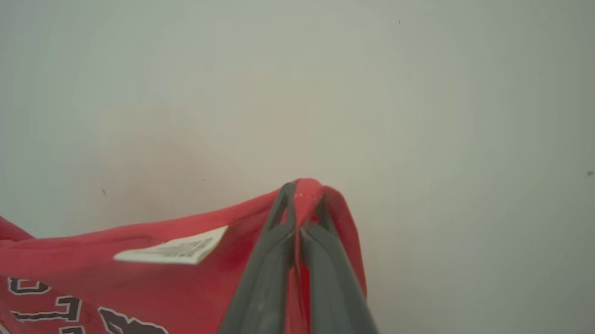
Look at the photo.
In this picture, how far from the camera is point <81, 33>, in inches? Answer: 16.2
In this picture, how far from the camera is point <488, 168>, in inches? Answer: 10.1
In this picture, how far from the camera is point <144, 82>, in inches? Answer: 15.5
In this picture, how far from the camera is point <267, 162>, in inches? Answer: 13.2
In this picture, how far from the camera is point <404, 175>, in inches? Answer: 11.2
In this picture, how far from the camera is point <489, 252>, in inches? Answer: 10.7
